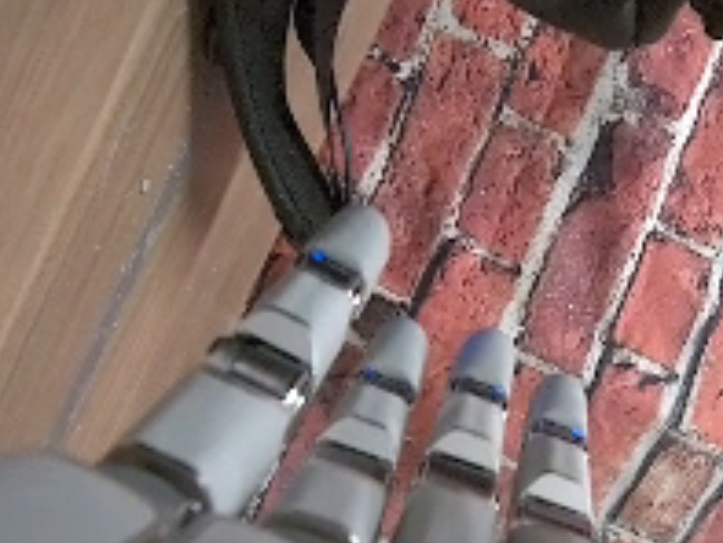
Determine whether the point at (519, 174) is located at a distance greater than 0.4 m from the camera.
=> yes
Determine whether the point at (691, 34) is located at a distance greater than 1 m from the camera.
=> no
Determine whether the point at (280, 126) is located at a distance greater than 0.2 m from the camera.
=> yes
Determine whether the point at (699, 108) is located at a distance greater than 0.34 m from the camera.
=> yes
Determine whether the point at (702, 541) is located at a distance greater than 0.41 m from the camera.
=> yes
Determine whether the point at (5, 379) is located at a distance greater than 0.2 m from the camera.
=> yes
